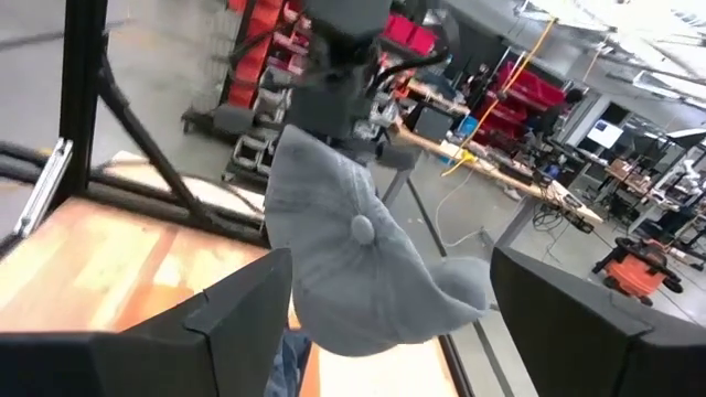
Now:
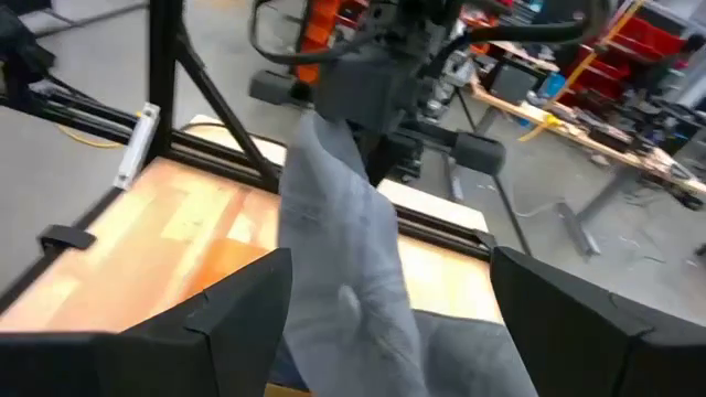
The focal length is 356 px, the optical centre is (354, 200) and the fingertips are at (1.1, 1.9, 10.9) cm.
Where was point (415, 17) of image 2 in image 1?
[345, 63]
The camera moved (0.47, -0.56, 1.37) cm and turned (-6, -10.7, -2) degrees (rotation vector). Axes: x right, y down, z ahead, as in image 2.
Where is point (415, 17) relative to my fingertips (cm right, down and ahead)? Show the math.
Match in image 1: (345, 63)
Lens distortion: small
With the camera's turn undone = (345, 63) rotated by (6, 10.7, 2) degrees = (419, 17)
Shift in x = 419 - 415 = 4 px, too small to triangulate
Depth by eye ~ 20.2 cm
Right of the camera = (x - centre x) * depth / focal length = (415 - 354) * 20.2 / 356 = 3.5 cm
Down from the camera = (y - centre y) * depth / focal length = (17 - 200) * 20.2 / 356 = -10.4 cm
Offset = (right, down, depth) - fingertips = (3.5, -10.4, 20.2) - (1.1, 1.9, 10.9) = (2.4, -12.3, 9.3) cm
If I closed now, would that point be between the fingertips? no
